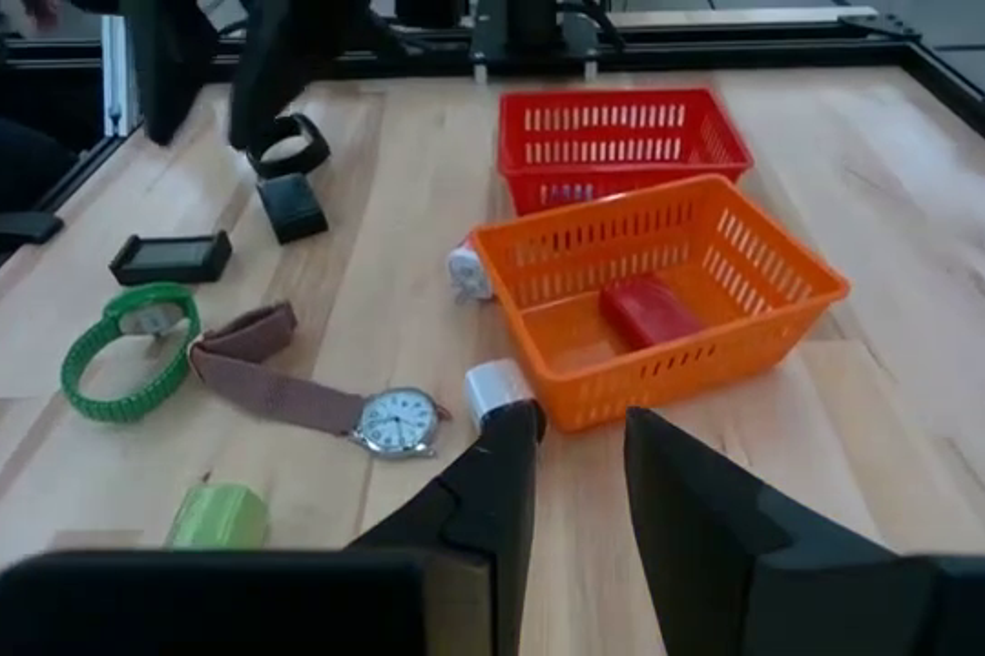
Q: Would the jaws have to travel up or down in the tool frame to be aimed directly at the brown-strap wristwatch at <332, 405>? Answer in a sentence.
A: The gripper should go down.
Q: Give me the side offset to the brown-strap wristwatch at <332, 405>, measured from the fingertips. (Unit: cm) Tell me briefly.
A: Looks like 11 centimeters to the left.
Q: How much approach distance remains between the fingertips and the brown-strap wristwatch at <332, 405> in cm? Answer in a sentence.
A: It's 17 centimeters.
